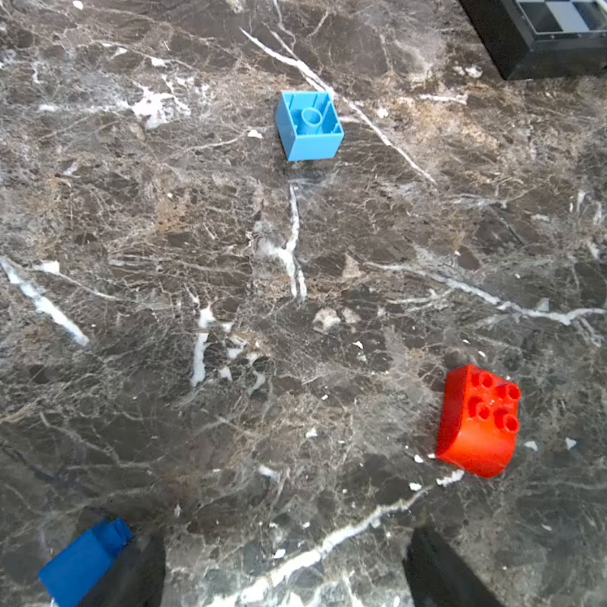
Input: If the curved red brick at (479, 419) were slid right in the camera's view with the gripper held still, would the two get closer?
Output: no
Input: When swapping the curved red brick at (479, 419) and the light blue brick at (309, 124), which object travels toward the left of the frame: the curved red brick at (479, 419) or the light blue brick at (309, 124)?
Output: the curved red brick
